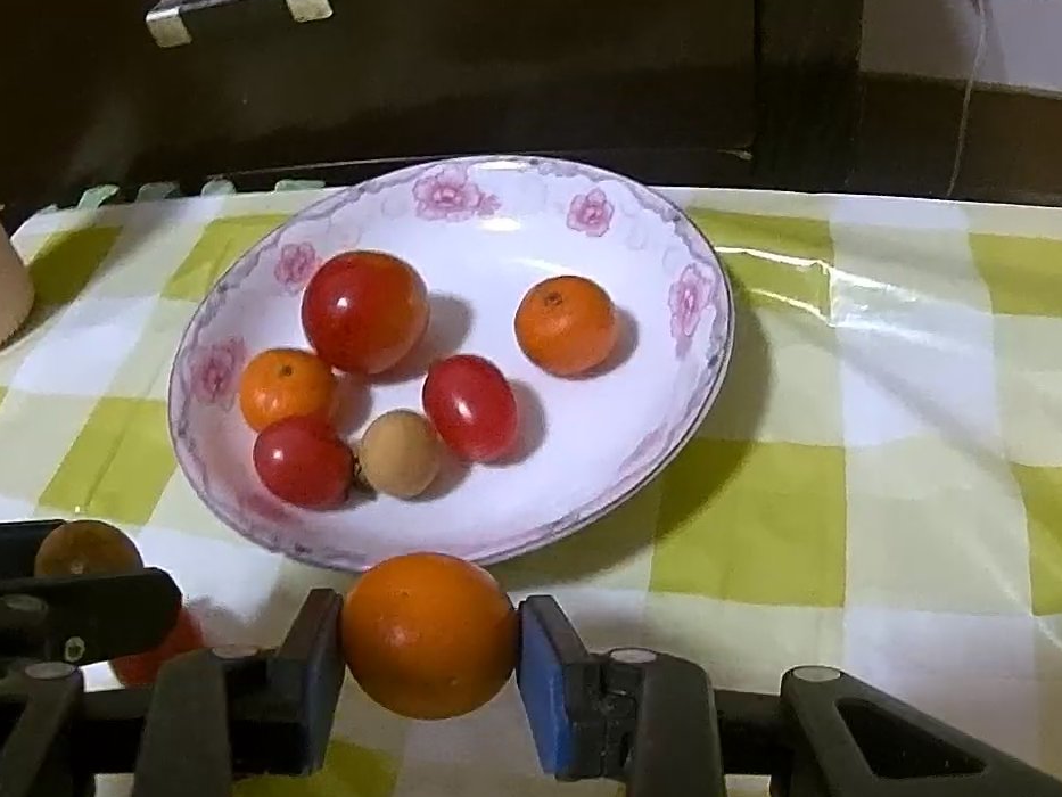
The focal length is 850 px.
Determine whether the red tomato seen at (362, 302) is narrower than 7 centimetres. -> Yep.
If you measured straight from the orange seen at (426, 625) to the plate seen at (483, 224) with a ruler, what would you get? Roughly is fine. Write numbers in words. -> Twenty-two centimetres.
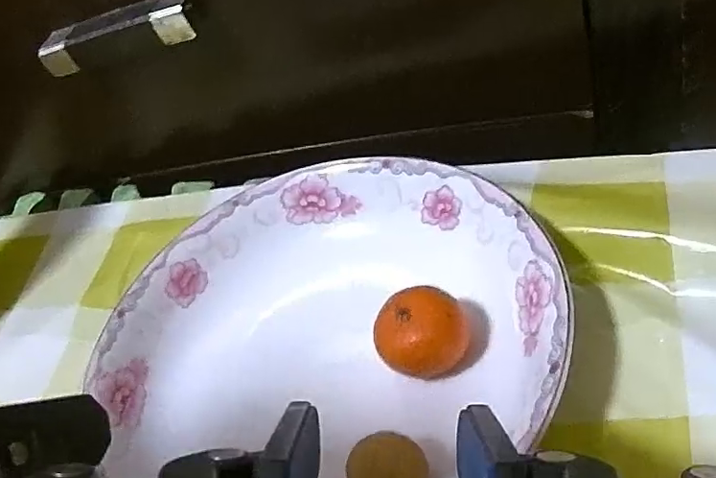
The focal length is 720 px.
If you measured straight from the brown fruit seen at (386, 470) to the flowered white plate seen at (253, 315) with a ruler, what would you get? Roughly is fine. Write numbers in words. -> Eleven centimetres.
